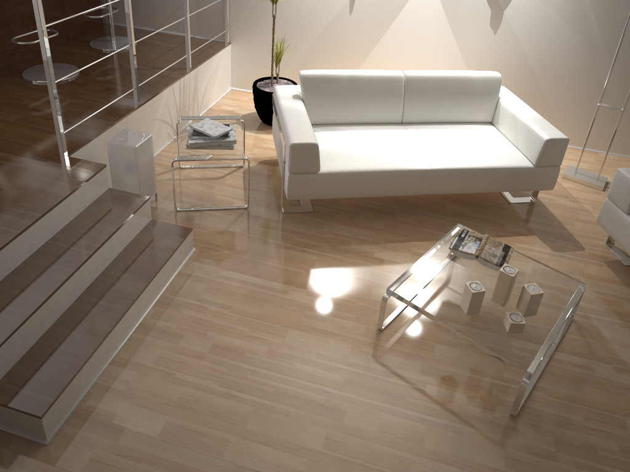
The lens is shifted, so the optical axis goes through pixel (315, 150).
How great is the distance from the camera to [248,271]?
9.62 feet

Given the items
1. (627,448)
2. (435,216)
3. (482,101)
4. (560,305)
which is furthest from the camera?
(482,101)

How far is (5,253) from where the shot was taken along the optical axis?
2331mm

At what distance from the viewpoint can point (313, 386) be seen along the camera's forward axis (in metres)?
2.32

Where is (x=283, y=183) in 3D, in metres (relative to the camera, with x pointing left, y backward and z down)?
(0.20, -3.32, 0.21)

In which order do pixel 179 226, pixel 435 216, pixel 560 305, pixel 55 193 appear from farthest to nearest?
pixel 435 216 → pixel 179 226 → pixel 55 193 → pixel 560 305

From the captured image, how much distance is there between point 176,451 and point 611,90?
398 cm

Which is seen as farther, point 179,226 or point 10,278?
point 179,226

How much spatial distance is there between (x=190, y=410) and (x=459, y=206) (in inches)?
85.9

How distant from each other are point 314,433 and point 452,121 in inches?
94.1

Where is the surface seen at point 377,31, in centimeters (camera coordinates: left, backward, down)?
(-53, -455, -100)

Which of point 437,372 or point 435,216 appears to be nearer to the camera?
point 437,372

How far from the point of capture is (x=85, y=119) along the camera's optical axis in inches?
123

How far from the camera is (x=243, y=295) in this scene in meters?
2.77

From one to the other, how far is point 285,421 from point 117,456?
25.3 inches

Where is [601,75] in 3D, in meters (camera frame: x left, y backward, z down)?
(-2.25, -4.24, -0.59)

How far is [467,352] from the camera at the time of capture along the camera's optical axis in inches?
100

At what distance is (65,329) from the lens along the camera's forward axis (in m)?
2.31

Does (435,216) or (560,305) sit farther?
(435,216)

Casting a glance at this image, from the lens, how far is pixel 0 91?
145 inches

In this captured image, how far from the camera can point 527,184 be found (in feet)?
11.4

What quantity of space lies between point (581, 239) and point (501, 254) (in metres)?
0.98

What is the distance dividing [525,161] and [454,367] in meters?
1.52
